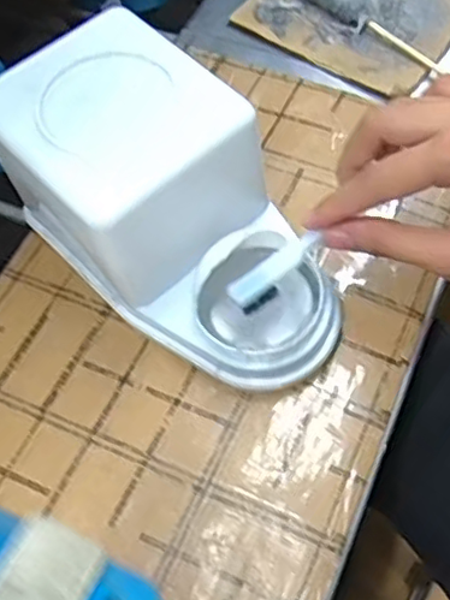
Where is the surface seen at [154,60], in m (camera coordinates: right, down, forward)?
(-0.033, -0.116, 0.344)

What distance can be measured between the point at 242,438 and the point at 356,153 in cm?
15.1

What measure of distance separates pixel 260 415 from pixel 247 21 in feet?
0.977

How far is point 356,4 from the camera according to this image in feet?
1.601

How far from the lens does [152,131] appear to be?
1.076 ft

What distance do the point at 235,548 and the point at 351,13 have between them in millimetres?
364

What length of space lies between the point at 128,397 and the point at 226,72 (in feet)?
0.776

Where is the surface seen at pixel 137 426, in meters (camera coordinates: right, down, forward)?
(-0.043, 0.064, 0.364)

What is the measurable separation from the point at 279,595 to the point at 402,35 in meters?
0.375

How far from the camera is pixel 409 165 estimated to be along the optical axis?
0.944 ft

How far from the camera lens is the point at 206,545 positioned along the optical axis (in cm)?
33.3

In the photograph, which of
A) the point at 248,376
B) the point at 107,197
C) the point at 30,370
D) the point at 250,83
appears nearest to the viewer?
the point at 107,197

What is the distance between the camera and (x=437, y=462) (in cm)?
40.7

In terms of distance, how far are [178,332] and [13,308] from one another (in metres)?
0.107

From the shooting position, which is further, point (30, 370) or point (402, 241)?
point (30, 370)

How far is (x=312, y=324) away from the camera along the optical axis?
0.341m

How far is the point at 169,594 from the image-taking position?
0.324 meters

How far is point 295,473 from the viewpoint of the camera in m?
0.342

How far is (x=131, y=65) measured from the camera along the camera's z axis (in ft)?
1.131

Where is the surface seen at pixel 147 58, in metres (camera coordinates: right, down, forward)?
(-0.037, -0.118, 0.345)

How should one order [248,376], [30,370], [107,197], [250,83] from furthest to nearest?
[250,83] → [30,370] → [248,376] → [107,197]

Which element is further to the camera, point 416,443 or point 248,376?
point 416,443
